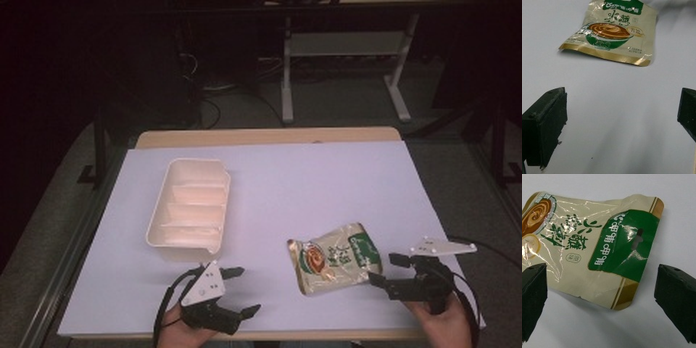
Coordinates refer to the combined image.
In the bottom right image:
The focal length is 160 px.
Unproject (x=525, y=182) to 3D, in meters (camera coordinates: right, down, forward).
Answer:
(-0.146, -0.138, 0.256)

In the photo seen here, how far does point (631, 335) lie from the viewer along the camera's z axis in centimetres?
12.0

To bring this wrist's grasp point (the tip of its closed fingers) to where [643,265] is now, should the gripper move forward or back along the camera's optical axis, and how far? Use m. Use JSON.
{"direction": "forward", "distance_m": 0.018}

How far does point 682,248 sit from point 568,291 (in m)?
0.112

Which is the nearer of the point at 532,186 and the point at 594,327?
the point at 594,327

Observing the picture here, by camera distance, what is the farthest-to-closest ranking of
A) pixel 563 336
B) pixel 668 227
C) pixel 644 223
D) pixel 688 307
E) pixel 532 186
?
1. pixel 532 186
2. pixel 668 227
3. pixel 644 223
4. pixel 563 336
5. pixel 688 307

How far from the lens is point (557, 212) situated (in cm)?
17.7

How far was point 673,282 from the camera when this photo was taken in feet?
0.277

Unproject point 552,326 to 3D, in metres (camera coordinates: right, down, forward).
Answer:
(-0.047, 0.055, 0.127)

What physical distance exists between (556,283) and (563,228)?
6.3cm

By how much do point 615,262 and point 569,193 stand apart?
0.147m

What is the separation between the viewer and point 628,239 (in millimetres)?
142

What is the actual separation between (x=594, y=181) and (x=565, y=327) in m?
0.200

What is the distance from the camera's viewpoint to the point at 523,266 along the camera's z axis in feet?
0.499

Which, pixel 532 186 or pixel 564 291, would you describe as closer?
pixel 564 291

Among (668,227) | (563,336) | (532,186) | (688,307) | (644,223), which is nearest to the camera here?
(688,307)

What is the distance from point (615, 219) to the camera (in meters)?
0.158

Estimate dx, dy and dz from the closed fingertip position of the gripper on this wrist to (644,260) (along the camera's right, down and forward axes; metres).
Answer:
(0.036, -0.007, 0.019)

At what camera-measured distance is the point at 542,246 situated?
157mm

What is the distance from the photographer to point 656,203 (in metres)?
0.163

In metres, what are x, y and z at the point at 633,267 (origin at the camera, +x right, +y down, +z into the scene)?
(0.019, 0.005, 0.130)

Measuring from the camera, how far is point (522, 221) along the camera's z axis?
0.173 meters

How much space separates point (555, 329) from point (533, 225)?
11.3cm

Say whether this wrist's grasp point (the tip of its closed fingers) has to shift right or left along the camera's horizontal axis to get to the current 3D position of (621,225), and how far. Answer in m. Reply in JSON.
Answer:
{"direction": "right", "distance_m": 0.019}

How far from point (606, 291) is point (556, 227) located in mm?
93

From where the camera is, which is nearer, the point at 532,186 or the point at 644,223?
the point at 644,223

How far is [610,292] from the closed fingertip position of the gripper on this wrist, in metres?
0.024
